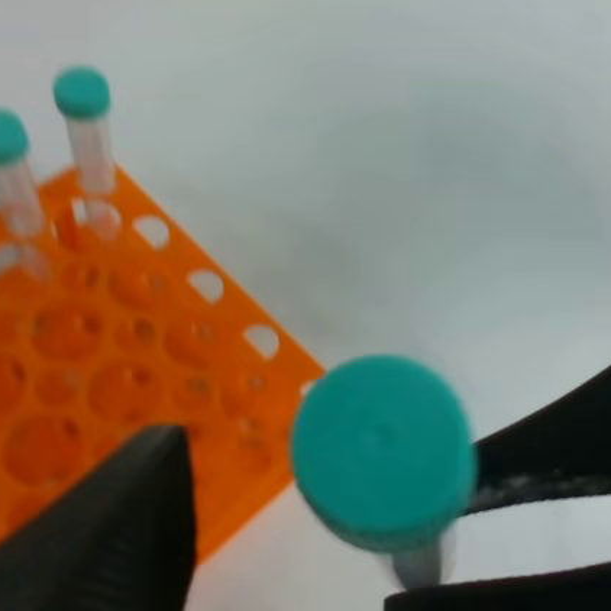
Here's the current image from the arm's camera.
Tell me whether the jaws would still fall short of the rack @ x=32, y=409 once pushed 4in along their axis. Yes
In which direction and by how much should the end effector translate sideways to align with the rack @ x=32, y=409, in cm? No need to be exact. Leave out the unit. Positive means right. -15
